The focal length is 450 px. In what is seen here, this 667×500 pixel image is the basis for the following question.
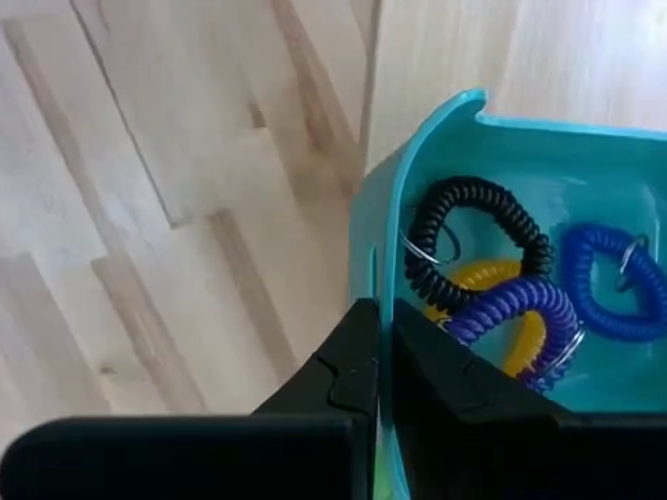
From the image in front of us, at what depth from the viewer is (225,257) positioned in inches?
13.00

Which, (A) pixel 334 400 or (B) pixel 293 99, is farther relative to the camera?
(B) pixel 293 99

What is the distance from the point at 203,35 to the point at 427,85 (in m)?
0.167

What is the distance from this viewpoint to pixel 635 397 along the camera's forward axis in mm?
192

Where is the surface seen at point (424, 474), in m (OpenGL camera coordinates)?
(0.015, -0.037, -0.074)

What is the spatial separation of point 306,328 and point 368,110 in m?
0.173

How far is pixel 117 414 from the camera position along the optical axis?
1.075ft

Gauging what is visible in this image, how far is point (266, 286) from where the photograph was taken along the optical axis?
0.340 meters

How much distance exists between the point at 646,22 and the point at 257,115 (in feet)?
1.151

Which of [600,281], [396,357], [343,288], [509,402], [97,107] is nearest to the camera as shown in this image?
[509,402]

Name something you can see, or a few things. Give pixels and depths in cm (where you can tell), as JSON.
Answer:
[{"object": "black coil", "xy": [474, 228], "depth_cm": 17.5}, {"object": "teal bin", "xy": [571, 165], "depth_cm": 18.0}, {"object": "blue coil", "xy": [620, 284], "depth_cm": 19.2}, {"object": "yellow coil", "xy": [485, 271]}, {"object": "purple coil", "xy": [514, 318]}]

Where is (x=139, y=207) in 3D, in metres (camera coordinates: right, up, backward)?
(-0.133, 0.029, -0.313)

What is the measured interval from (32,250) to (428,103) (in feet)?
0.986

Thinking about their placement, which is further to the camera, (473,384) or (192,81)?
(192,81)

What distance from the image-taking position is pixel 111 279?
315 millimetres

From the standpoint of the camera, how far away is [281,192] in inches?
13.11

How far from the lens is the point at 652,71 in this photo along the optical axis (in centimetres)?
39.2

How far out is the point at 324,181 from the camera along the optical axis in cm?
33.9
